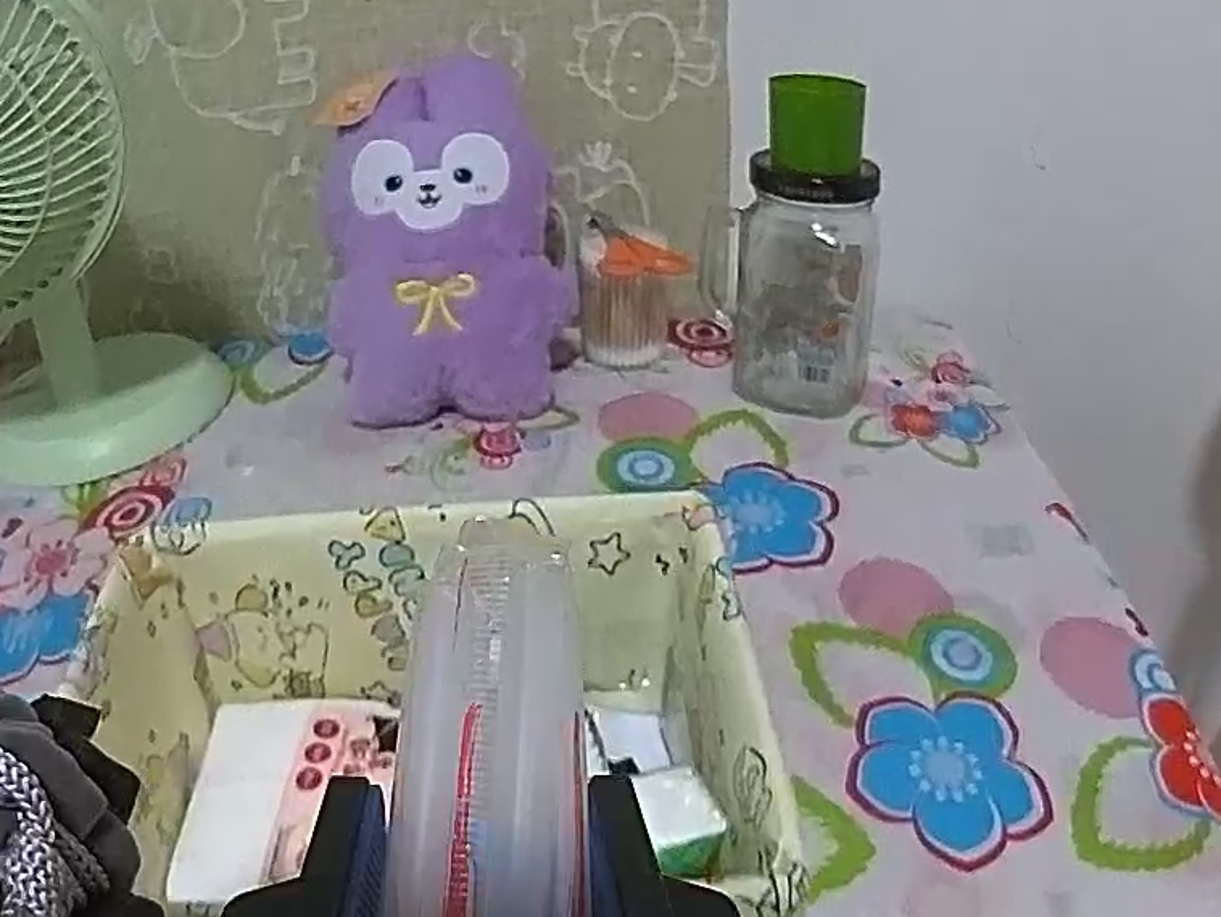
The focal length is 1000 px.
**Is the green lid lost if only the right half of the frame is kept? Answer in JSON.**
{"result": "no"}

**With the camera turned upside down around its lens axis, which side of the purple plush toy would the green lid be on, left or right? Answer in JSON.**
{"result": "left"}

